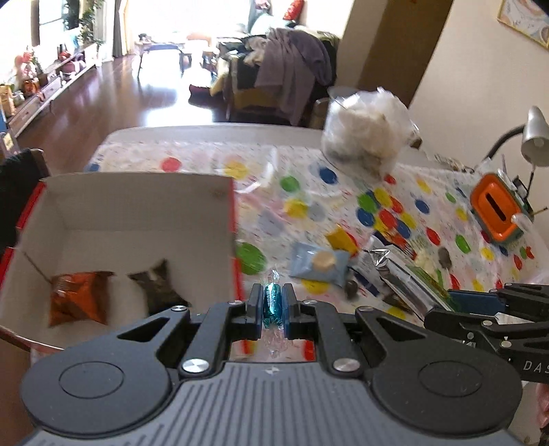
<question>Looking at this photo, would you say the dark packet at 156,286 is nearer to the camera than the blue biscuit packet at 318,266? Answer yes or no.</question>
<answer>Yes</answer>
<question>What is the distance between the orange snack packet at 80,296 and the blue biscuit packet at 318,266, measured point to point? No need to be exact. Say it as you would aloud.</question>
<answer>Thirty-two centimetres</answer>
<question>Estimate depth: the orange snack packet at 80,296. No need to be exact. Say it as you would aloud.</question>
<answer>Twenty-three centimetres</answer>
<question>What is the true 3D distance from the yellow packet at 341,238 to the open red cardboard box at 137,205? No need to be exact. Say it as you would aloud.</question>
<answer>Thirty centimetres</answer>
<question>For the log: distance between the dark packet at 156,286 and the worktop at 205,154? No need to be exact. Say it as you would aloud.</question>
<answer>Thirty-one centimetres</answer>
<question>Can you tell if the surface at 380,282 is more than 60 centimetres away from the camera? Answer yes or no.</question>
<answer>No</answer>
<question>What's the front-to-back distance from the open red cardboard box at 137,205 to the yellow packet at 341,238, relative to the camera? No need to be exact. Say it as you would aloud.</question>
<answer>Eight centimetres</answer>
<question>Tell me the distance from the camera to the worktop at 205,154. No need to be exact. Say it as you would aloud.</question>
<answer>Fifty centimetres</answer>
